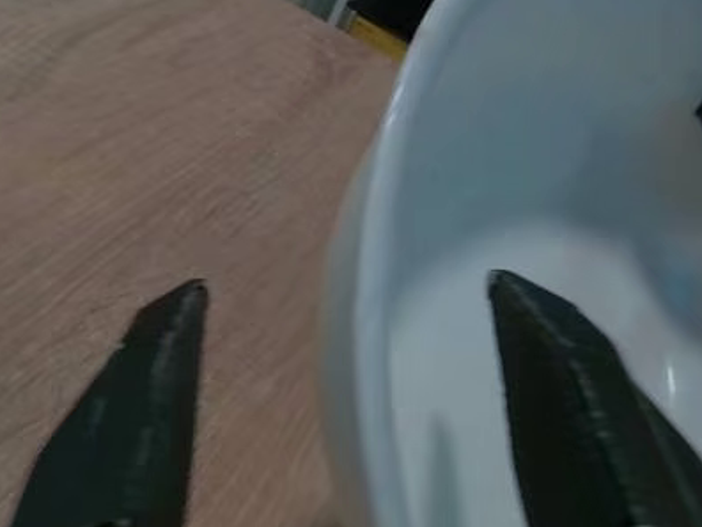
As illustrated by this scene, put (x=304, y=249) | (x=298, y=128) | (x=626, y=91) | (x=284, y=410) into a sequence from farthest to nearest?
(x=298, y=128), (x=304, y=249), (x=284, y=410), (x=626, y=91)

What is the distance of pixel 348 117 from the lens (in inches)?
15.19

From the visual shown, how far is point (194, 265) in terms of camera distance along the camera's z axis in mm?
264

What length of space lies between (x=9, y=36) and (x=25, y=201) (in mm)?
119

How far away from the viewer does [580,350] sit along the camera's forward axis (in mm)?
87

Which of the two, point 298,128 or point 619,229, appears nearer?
point 619,229

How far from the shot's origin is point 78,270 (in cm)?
24.0

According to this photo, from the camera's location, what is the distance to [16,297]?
0.223m

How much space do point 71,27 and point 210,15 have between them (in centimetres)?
9.2

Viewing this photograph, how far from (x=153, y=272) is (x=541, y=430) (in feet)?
0.627

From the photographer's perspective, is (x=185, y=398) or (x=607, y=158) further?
(x=607, y=158)

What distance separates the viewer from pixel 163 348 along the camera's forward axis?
0.087 metres

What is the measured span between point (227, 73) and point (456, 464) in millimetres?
290

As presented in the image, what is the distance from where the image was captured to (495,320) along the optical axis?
105 mm

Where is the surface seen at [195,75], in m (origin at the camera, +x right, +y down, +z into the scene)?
(-0.079, -0.096, 0.359)

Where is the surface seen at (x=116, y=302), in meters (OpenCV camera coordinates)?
(-0.078, 0.013, 0.237)

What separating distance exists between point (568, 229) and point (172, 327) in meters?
0.095

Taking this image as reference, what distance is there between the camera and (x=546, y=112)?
142 millimetres

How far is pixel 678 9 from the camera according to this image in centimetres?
14.0

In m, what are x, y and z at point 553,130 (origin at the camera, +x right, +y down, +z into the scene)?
(0.040, -0.026, 0.145)

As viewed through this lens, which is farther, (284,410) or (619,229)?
(284,410)

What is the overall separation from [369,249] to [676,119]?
0.098 metres

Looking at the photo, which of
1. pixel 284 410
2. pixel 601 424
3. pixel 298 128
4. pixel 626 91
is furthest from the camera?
pixel 298 128
